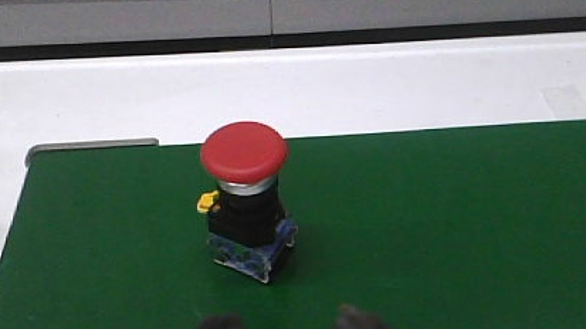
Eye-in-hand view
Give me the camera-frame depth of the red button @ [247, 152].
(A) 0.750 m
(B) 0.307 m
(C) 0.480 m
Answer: (B)
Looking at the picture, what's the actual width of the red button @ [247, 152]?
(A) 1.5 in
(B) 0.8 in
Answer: (A)
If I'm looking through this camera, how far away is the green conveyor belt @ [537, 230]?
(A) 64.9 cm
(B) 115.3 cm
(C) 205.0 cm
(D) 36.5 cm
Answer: (D)
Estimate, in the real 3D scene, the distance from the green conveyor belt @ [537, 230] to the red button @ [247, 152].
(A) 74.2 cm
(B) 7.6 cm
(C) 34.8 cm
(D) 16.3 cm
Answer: (D)
